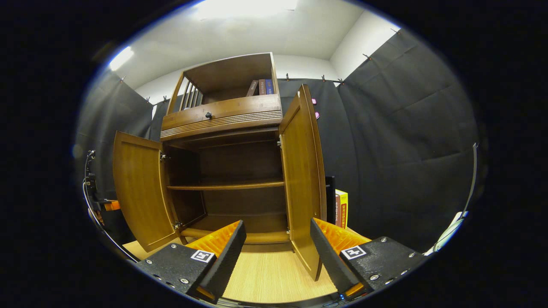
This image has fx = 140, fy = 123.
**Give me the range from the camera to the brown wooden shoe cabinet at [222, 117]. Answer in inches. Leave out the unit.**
19.5

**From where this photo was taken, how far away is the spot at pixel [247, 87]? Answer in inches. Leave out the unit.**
37.6

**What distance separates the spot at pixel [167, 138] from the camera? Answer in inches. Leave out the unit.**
18.6

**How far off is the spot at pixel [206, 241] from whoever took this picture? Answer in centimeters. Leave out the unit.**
8.6

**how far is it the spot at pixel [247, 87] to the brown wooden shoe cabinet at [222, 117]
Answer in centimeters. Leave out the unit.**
65.2

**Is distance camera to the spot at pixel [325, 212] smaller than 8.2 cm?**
no

